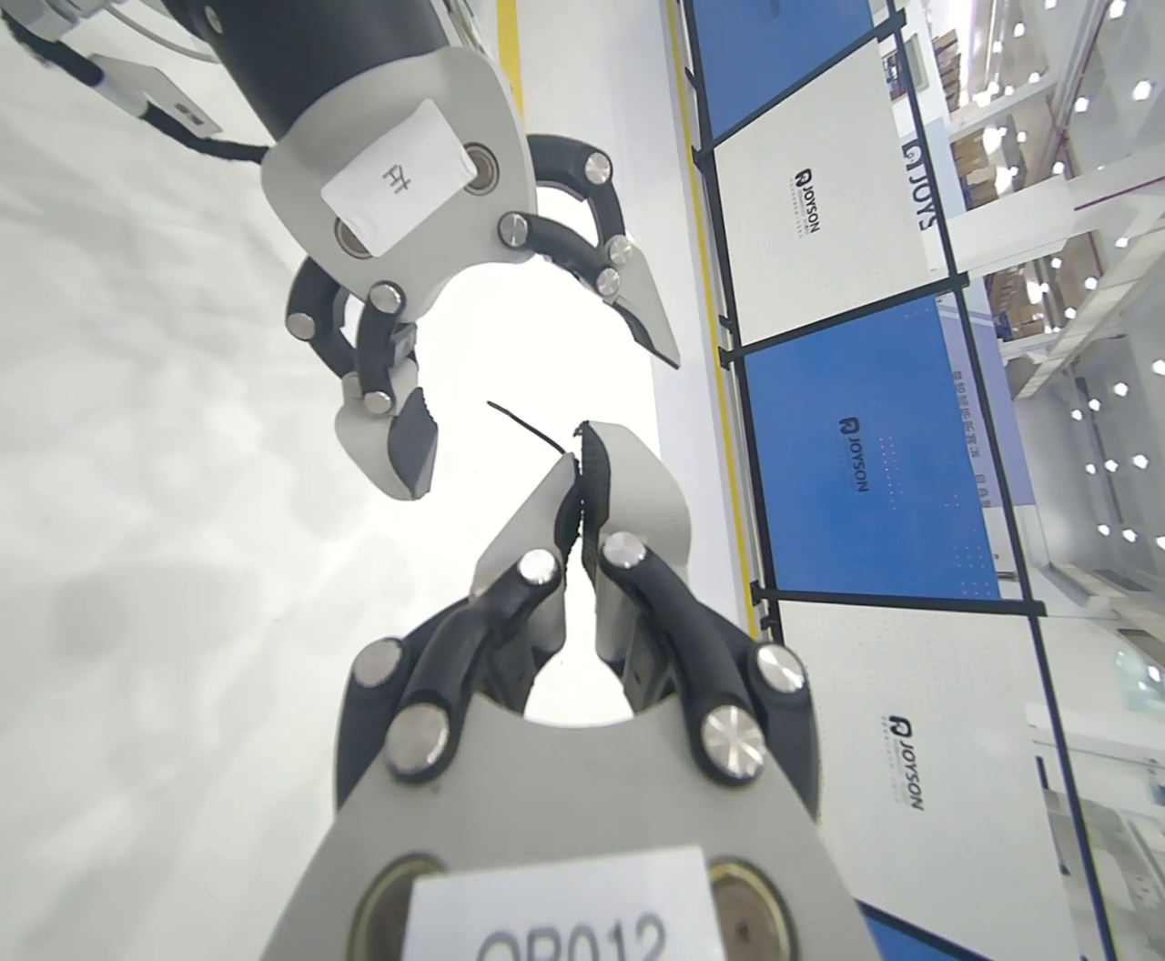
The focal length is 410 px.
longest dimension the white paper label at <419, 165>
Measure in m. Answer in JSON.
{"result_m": 0.038}
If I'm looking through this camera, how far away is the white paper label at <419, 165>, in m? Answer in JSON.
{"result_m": 0.109}
